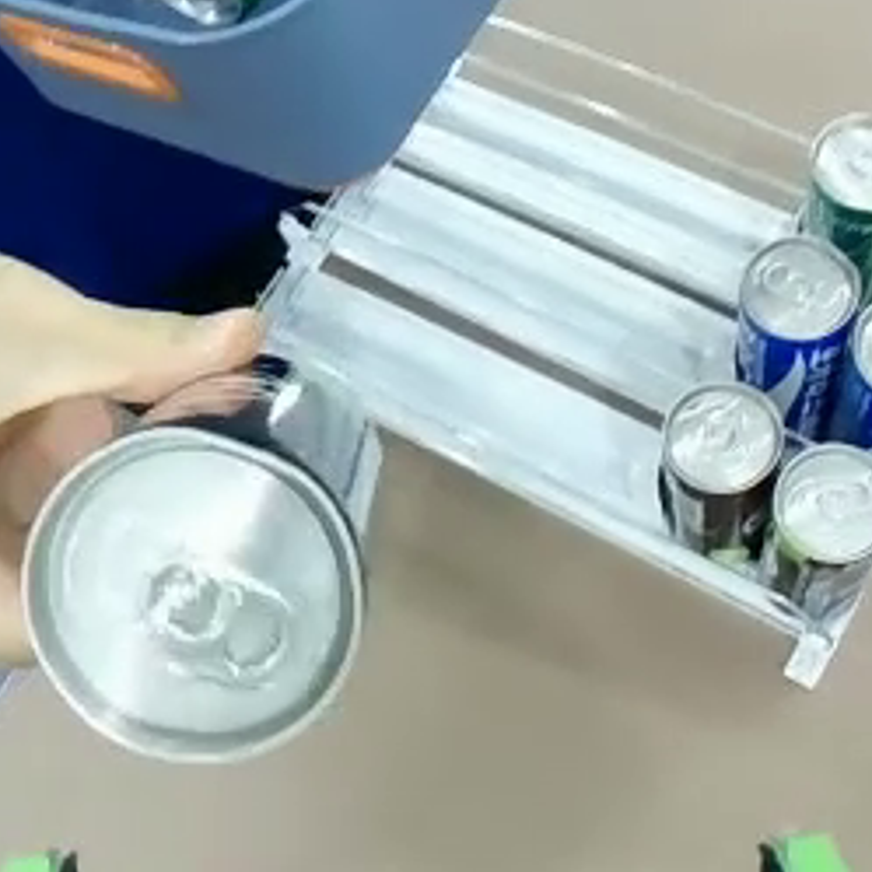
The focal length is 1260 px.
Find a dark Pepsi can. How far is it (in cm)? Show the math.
Position in the image: (796, 292)
Opposite edges: (739, 321), (845, 347)
Span in the image = √((845 - 739)² + (347 - 321)²) = 109 px
Real span ≈ 4.8 cm
Depth = focal length × real span / span in the image = 1260 × 4.8 / 109 = 55.5 cm
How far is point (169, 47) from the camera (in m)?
0.38
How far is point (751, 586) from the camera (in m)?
0.60
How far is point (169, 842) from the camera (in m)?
0.64
